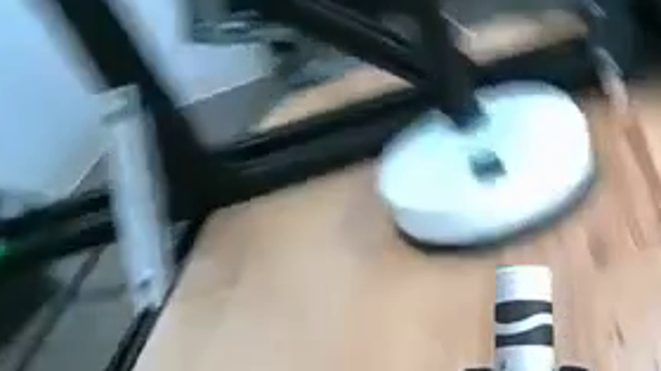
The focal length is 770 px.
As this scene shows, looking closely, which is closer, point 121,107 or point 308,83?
point 121,107

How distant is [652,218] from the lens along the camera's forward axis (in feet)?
1.185

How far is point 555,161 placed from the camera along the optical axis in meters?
0.400

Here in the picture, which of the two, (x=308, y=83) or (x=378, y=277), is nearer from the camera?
(x=378, y=277)

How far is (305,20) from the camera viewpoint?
508 mm

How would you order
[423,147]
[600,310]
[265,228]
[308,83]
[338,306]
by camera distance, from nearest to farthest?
1. [600,310]
2. [338,306]
3. [423,147]
4. [265,228]
5. [308,83]

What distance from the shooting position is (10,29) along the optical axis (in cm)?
304.4

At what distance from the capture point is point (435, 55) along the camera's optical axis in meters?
0.450

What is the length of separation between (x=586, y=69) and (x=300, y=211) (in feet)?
0.698

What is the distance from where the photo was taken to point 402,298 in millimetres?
401

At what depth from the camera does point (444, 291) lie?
38.8 cm

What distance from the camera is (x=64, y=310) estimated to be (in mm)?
2542

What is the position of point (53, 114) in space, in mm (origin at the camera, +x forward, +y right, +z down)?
(3170, -1021, -253)

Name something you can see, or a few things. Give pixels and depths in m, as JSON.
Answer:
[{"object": "grey crayon", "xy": [525, 360], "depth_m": 0.097}]

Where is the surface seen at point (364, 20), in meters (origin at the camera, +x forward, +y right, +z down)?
(0.510, 0.024, -0.105)

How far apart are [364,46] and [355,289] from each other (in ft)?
0.549

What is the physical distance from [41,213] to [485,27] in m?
0.402

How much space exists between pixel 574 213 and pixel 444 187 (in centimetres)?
7.2
